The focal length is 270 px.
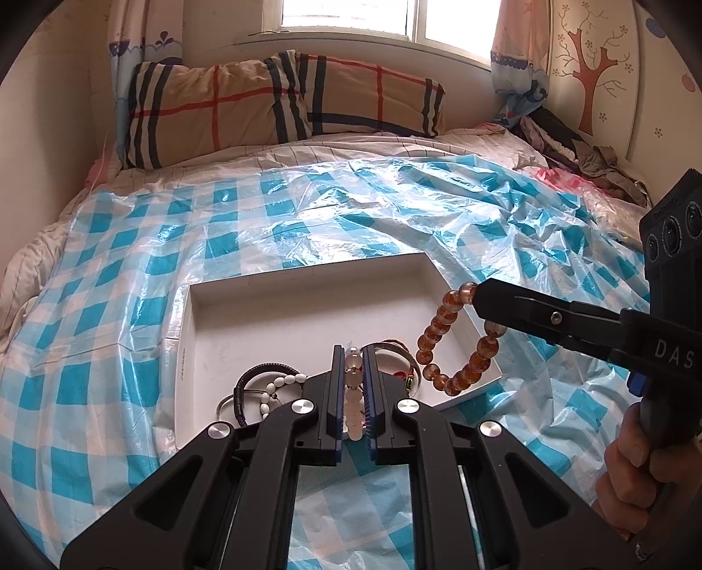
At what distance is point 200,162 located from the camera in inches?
26.44

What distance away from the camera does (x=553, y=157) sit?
34.19 inches

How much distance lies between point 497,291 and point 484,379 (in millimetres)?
168

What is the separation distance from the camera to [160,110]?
54.7 centimetres

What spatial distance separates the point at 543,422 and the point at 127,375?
1.421 feet

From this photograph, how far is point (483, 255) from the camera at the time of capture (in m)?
0.364

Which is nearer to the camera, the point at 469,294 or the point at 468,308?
the point at 469,294

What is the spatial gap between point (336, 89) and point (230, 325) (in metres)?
0.861

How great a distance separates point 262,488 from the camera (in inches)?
1.86

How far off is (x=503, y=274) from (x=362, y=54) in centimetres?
99.3

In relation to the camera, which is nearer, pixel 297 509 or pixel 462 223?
pixel 297 509

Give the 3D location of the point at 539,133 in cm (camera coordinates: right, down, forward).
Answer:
(92.0, -73.9, 91.0)

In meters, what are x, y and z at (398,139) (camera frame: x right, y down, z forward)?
(0.156, -0.465, 0.763)

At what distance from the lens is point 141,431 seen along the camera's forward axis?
171 mm

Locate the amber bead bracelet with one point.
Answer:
(439,333)

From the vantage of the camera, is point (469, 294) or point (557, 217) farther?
point (557, 217)

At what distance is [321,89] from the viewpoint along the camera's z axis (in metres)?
0.741

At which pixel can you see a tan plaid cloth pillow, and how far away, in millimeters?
[211, 114], 623 millimeters

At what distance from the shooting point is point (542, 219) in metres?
0.475
